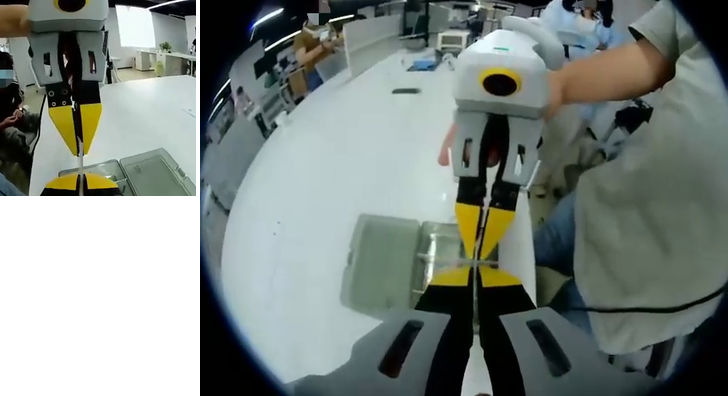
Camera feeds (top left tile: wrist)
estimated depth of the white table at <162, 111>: 19.6 inches.
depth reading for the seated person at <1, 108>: 31.6 inches.
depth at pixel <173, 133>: 14.3 inches.
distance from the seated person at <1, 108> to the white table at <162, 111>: 39.3 inches.
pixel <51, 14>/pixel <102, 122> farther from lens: Pixel <102, 122>.
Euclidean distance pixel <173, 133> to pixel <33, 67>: 16.1 inches.
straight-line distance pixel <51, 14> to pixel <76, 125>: 4.1 inches.
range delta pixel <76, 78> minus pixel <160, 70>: -143.6 inches.
